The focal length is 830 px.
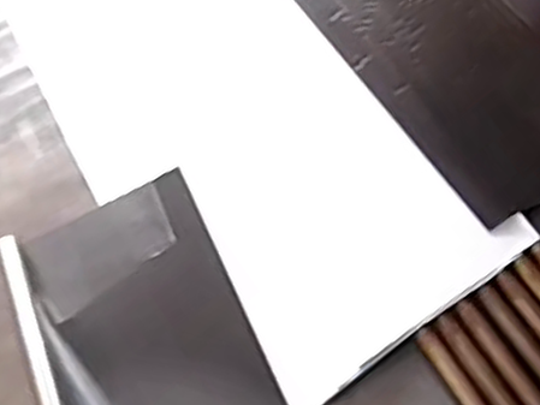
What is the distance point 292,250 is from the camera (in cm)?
72.5

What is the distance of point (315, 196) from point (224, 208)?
0.081m

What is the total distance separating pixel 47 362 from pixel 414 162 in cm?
32.2

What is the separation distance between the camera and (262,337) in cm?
69.7

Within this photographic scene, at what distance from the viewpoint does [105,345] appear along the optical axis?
0.710 metres

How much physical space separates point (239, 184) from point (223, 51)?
16.2 centimetres

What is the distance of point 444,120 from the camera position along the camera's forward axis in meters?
0.735

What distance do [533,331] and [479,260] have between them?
6.9 centimetres

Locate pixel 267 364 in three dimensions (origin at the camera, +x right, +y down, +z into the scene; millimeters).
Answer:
(3, 125, 684)

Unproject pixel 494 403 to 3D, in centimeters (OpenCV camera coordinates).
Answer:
(16.4, 14.7, 60.3)

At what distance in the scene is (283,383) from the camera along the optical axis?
67.0 cm

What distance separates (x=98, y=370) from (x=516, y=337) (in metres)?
0.321

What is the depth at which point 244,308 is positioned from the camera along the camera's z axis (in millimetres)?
714

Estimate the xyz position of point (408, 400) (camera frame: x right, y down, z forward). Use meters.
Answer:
(0.105, 0.148, 0.632)

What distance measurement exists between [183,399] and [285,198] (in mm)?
183

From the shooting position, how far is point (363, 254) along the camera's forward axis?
27.55 inches

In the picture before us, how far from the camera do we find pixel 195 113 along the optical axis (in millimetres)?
829

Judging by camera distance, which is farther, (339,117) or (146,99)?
(146,99)

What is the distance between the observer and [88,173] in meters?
0.821
